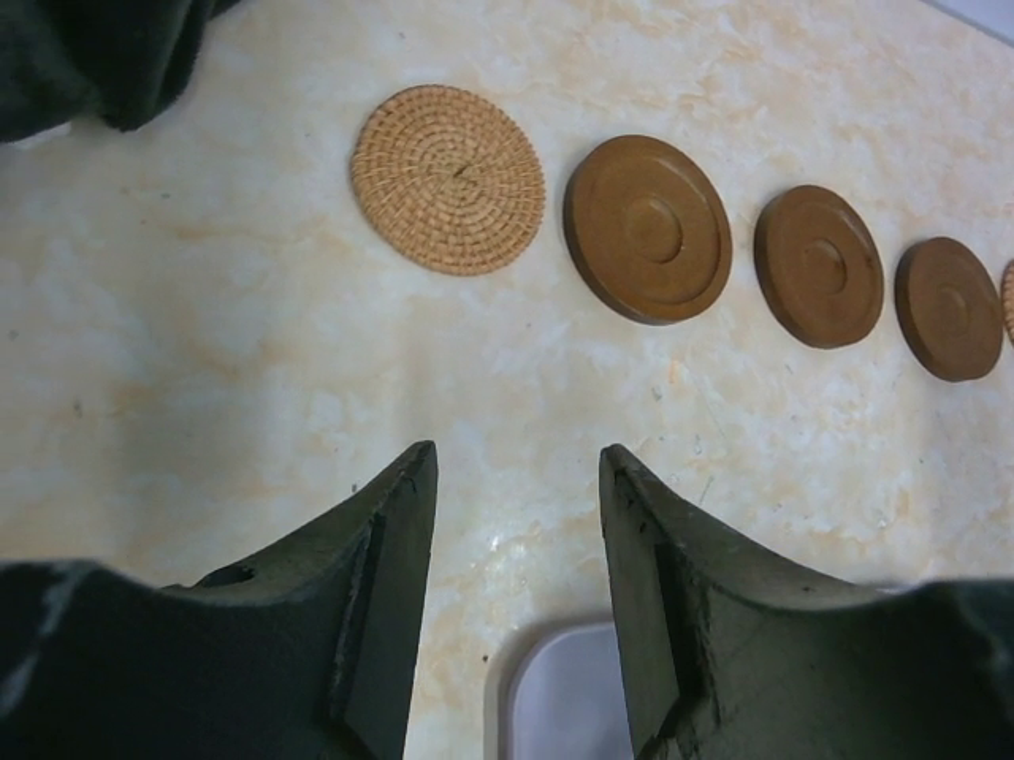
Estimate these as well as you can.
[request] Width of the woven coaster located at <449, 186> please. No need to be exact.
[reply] 4 inches
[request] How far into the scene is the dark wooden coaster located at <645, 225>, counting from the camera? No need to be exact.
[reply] 14 inches
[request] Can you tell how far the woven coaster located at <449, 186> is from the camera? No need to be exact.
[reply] 12 inches
